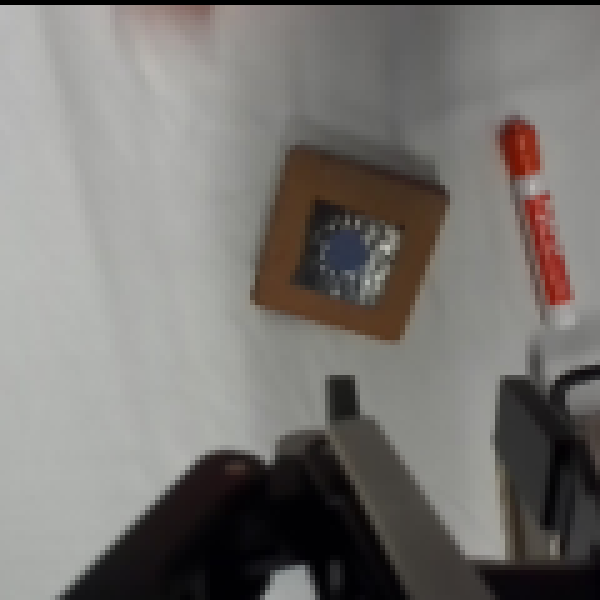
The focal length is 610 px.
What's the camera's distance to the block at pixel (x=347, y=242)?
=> Roughly 328 mm
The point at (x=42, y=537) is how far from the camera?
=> Roughly 437 mm
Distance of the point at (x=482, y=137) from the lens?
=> Roughly 345 mm
